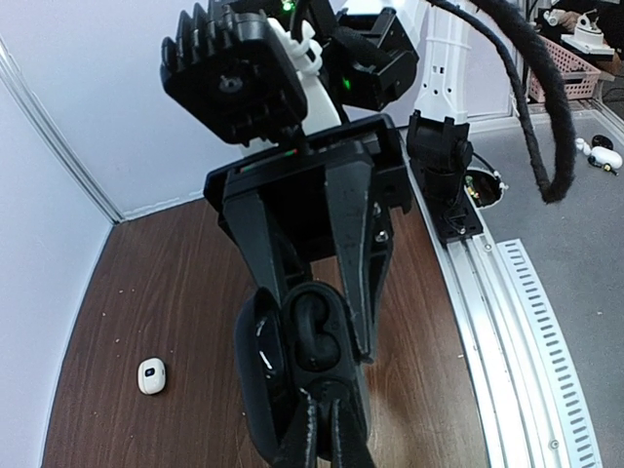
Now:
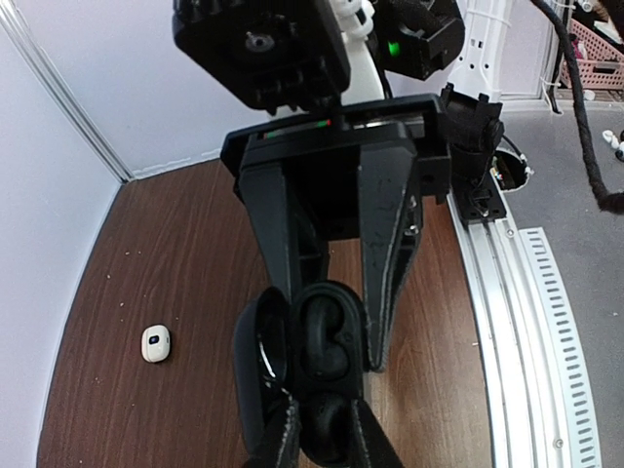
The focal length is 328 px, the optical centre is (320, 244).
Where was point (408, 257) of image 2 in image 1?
moved
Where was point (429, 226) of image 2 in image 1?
[408, 247]
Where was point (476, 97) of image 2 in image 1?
[442, 120]
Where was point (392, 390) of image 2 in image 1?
[382, 407]
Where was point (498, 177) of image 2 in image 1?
[475, 196]
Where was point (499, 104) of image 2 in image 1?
[466, 125]
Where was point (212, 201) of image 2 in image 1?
[201, 238]
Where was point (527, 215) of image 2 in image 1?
[504, 229]
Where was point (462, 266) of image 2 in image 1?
[443, 283]
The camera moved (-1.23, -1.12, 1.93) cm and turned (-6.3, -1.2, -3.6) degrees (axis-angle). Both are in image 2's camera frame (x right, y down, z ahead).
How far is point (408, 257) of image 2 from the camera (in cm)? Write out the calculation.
In image 1: it moved, so can't triangulate
Depth ≈ 14.1 cm
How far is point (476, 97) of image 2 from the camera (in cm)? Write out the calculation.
In image 1: (442, 120)
Lens distortion: too large to triangulate
Depth ≈ 33.2 cm
